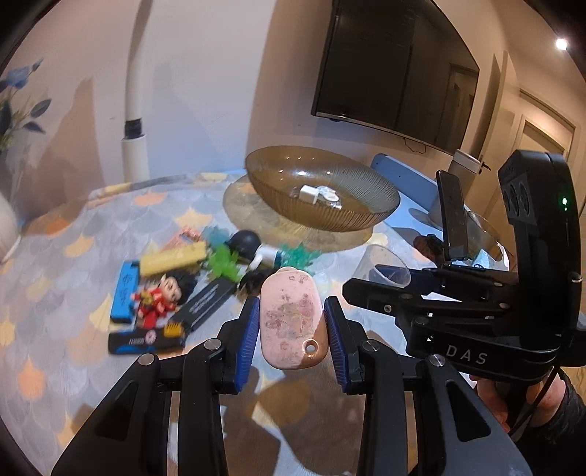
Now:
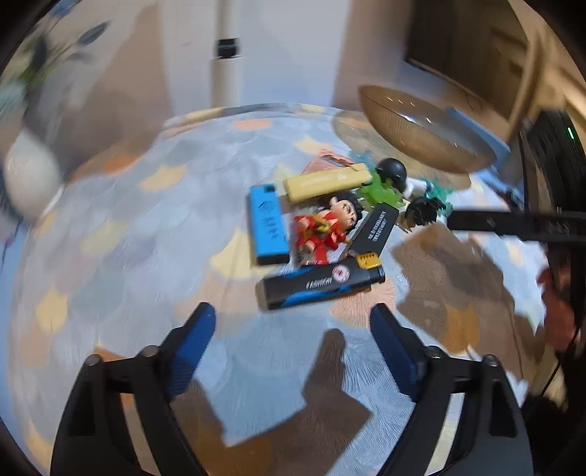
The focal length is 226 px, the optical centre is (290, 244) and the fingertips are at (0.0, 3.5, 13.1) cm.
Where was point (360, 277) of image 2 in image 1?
[163, 342]
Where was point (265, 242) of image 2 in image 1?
[116, 307]
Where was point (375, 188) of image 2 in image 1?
[219, 261]
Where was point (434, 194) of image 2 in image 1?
[290, 262]
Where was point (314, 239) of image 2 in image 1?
[142, 308]
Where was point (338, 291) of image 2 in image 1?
[148, 349]
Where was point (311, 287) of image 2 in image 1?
[131, 344]
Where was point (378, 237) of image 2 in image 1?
[199, 309]
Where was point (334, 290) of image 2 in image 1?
[145, 348]
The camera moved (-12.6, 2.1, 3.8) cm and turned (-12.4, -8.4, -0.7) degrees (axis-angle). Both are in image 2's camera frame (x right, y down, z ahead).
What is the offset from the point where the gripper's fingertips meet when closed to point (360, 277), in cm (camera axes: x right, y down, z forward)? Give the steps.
Match in image 1: (163, 342)
Lens distortion: too large to triangulate
Estimated depth ~ 14.0 cm
Right of the camera ~ 4.5 cm
Down from the camera ~ 2.1 cm
Offset = (right, down, depth) - fingertips = (4.5, 2.1, 14.0) - (0.0, 3.5, 13.1) = (4.5, -1.4, 0.9) cm
Would the fingertips close on that exact spot? maybe
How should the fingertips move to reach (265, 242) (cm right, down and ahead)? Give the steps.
Match in image 1: (116, 307)
Lens distortion: too large to triangulate
Estimated depth ~ 16.1 cm
Right of the camera = (x - centre x) * depth / focal length = (265 - 290) * 16.1 / 226 = -1.8 cm
Down from the camera = (y - centre y) * depth / focal length = (242 - 244) * 16.1 / 226 = -0.1 cm
Offset = (right, down, depth) - fingertips = (-1.8, -0.1, 16.1) - (0.0, 3.5, 13.1) = (-1.8, -3.6, 3.0) cm
Would the fingertips close on that exact spot? no
